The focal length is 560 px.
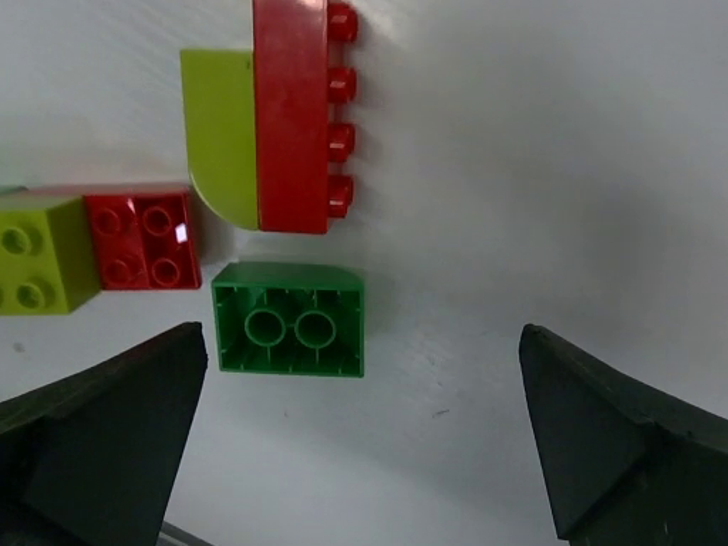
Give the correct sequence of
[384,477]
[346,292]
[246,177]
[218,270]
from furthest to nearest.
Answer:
[384,477] > [218,270] > [346,292] > [246,177]

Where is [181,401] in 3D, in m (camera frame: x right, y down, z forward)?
(-0.043, 0.031, 0.134)

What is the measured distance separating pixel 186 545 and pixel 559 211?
20.7 centimetres

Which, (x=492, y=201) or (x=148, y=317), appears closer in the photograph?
(x=492, y=201)

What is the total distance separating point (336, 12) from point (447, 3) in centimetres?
3.9

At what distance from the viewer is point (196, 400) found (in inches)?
5.76

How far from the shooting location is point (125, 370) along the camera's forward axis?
10.8 cm

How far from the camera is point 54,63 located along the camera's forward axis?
6.91 inches

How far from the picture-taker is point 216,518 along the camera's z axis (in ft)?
0.77

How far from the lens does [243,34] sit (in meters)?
0.17

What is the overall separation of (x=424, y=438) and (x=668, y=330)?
0.314 ft

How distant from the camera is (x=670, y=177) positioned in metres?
0.17

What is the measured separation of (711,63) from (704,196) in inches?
1.58

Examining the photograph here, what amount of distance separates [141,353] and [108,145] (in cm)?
9.4

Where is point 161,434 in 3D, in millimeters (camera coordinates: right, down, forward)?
(-44, 35, 123)

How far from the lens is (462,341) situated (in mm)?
196

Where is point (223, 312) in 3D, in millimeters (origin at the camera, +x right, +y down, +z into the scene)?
(-44, 12, 177)

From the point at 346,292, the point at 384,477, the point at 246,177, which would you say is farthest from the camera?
the point at 384,477

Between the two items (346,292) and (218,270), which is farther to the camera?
(218,270)

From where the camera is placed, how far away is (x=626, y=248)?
0.589ft

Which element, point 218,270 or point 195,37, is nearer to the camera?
point 195,37

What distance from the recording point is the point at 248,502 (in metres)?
0.23

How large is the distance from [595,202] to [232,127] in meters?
0.11
